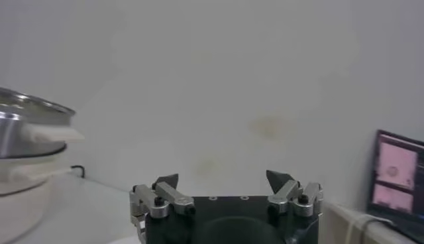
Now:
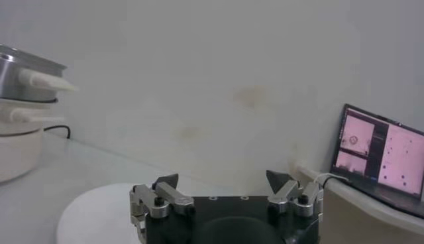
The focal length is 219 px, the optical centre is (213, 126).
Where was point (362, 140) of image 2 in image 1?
[404, 171]
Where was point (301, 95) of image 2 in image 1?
[326, 122]
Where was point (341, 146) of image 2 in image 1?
[378, 178]
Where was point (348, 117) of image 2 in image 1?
[383, 144]
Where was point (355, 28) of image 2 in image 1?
[382, 47]
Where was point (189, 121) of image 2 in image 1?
[204, 155]
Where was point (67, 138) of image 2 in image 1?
[82, 177]
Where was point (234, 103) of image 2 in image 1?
[252, 134]
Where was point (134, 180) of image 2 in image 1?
hidden
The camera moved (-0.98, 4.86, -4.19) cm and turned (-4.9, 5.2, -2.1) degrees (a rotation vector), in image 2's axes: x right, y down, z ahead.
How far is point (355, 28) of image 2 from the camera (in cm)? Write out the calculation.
Same point in image 1: (382, 47)
Lens distortion: small
With the camera's turn undone = (382, 47) rotated by (4.9, -5.2, 2.1) degrees = (360, 37)
Disparity in y = 37 - 28 = 9 px, too small to triangulate
Estimated depth ~ 74.8 cm
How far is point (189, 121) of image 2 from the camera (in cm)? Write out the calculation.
Same point in image 1: (204, 155)
Lens distortion: small
With the camera's turn undone = (204, 155) rotated by (4.9, -5.2, 2.1) degrees = (183, 136)
Disparity in y = 136 - 121 = 15 px
Pixels from centre = 136 - 126 = 10 px
Depth = (focal length * move down - pixels from centre * move ahead) / disparity = (219 * 4.86 - 10 * (-4.19)) / 15 = (1064.34 - (-41.9)) / 15 = 1106.24 / 15 = 73.7 cm
